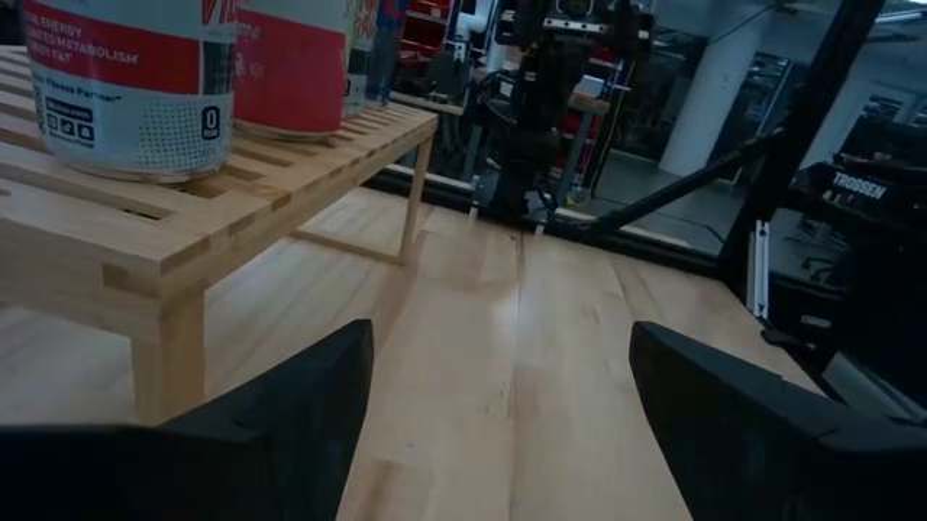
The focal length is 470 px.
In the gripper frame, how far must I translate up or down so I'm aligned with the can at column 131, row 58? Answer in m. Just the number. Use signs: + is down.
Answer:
-0.066
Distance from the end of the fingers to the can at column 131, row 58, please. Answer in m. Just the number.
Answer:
0.140
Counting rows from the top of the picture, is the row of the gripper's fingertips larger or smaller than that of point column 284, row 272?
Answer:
larger
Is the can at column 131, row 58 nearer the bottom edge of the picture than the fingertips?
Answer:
no
